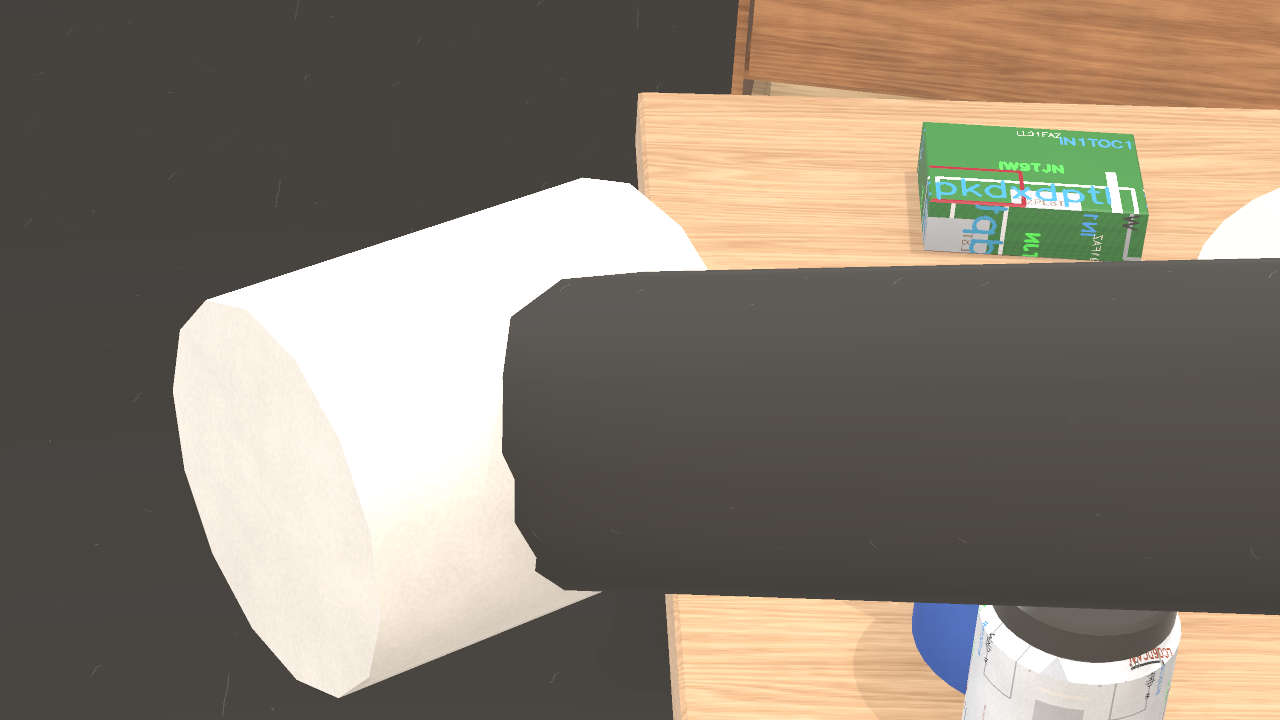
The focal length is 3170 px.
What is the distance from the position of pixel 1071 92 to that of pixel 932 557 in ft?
5.85

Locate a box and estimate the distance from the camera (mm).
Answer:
(1031, 192), 1373 mm

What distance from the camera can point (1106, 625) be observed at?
0.99m

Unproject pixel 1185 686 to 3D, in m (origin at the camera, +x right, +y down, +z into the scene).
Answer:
(0.199, 0.119, 1.155)

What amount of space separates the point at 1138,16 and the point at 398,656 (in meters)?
1.74

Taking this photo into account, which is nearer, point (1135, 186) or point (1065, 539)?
point (1065, 539)

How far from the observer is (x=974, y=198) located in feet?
4.48

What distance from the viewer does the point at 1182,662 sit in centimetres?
116.6

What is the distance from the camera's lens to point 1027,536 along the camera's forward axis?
0.47m

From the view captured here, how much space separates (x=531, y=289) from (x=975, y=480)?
90 mm

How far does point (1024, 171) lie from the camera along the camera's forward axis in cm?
138.7

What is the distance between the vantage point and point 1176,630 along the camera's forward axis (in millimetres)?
1020

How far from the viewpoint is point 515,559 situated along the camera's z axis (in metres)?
0.52

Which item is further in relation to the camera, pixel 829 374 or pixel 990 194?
pixel 990 194

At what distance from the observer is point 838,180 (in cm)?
142.2

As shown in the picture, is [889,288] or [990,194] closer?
[889,288]

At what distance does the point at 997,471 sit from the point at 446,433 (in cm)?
9.2

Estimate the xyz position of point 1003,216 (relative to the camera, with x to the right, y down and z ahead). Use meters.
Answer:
(0.157, -0.062, 1.367)
